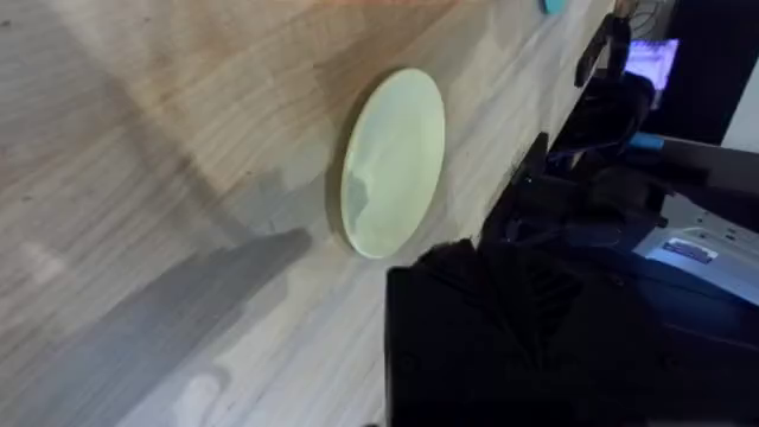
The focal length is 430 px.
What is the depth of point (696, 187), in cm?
190.1
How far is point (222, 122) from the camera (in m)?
0.158
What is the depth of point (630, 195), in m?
0.458
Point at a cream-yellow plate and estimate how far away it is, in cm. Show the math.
Position in the image: (396, 146)
Edge pixels: (373, 258), (413, 69)
Size in the image = √((413 − 373)² + (258 − 69)²) = 193 px
Real size ≈ 11.4 cm
Distance = focal length × real size ÷ size in the image = 430 × 11.4 ÷ 193 = 25.4 cm
